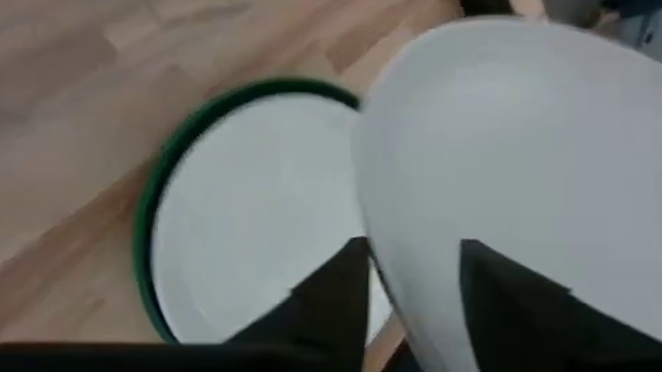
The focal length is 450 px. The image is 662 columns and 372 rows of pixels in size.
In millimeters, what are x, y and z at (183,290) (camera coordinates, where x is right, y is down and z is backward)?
(-97, 69, -305)

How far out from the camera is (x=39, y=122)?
0.982 feet

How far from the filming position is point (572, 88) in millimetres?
183

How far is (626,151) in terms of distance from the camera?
0.184 meters

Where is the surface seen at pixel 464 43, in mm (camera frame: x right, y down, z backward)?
(52, -55, -167)

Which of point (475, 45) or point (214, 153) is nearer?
point (475, 45)

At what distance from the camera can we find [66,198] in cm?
31.0

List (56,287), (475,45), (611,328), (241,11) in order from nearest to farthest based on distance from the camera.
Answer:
(611,328) → (475,45) → (56,287) → (241,11)

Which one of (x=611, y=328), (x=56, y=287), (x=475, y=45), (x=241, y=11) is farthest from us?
(x=241, y=11)

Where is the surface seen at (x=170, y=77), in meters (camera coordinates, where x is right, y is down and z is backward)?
(-0.119, -0.082, -0.344)

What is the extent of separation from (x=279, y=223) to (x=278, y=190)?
0.026 metres

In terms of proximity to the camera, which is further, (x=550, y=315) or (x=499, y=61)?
(x=499, y=61)

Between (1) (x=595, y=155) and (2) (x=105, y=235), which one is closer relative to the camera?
(1) (x=595, y=155)

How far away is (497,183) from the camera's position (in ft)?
0.557

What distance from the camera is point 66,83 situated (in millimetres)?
307

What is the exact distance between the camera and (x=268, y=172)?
1.116 feet

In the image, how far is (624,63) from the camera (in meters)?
0.184

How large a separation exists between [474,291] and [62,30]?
325 mm

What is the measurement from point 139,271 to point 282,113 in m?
0.147

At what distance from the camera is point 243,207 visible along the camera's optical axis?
1.093ft

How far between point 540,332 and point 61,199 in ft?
1.060

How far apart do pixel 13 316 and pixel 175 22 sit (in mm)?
226

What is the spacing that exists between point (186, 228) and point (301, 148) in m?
0.105
